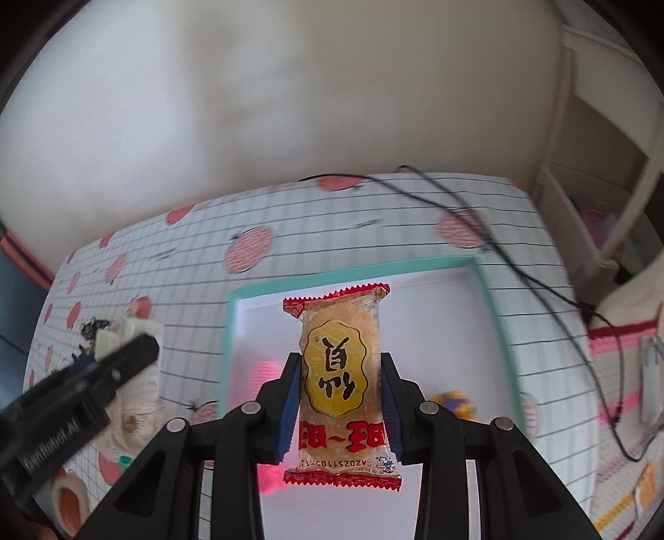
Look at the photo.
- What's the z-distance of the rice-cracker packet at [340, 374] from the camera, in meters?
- That's 0.104 m.
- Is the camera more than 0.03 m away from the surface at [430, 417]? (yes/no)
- yes
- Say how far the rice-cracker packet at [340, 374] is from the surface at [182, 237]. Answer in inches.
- I get 14.2 in.
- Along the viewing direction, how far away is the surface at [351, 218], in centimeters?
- I'd estimate 29.3 cm.
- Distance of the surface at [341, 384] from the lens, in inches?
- 4.0 in or so.
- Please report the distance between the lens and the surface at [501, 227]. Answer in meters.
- Close to 0.252 m.
